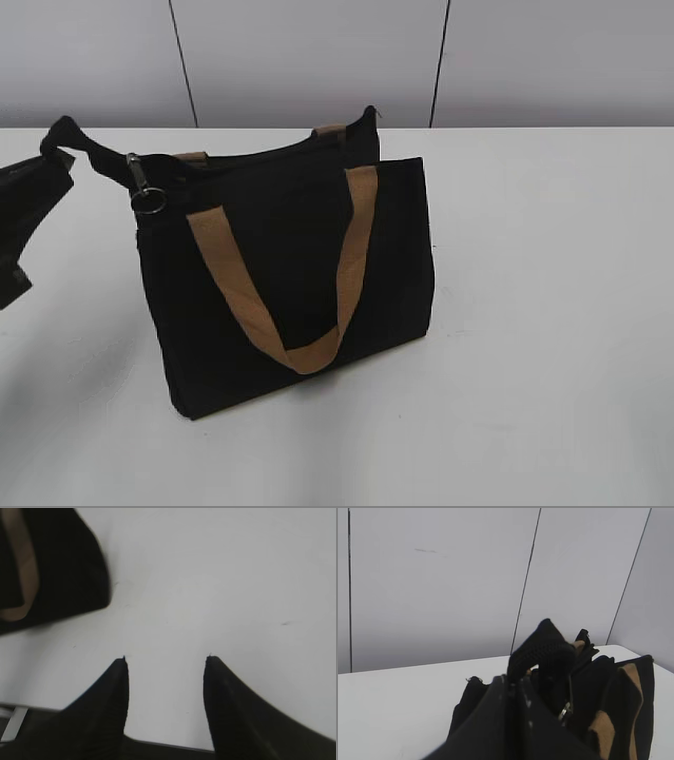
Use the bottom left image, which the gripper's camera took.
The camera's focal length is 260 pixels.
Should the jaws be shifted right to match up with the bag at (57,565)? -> No
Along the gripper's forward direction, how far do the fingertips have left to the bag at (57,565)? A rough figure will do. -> The bag at (57,565) is 28 cm ahead.
